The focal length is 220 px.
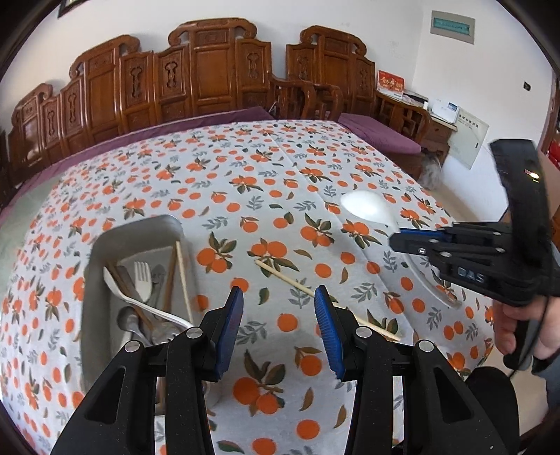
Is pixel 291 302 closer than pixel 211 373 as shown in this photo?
No

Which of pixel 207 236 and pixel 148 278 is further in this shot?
pixel 207 236

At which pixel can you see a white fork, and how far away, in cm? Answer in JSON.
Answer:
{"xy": [141, 276], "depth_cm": 20.9}

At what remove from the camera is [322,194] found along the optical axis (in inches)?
14.37

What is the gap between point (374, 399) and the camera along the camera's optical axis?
4.4 centimetres

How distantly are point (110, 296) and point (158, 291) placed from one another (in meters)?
0.071

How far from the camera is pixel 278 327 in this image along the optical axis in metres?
0.206

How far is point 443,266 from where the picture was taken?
0.114m

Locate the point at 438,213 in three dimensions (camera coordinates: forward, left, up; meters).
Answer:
(0.371, -0.341, 0.054)

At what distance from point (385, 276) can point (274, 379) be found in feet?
0.613

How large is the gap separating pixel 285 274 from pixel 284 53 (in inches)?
56.43

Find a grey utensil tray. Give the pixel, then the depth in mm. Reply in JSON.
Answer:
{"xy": [136, 251], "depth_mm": 242}

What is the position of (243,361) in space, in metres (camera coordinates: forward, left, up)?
(0.178, 0.034, -0.117)

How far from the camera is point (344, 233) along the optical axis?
0.998ft

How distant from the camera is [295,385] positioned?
0.542 feet

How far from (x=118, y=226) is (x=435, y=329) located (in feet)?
1.358

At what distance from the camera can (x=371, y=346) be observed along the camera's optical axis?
68 mm

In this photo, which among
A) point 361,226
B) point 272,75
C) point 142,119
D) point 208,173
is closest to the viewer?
point 361,226

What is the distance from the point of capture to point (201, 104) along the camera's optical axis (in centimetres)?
101.0
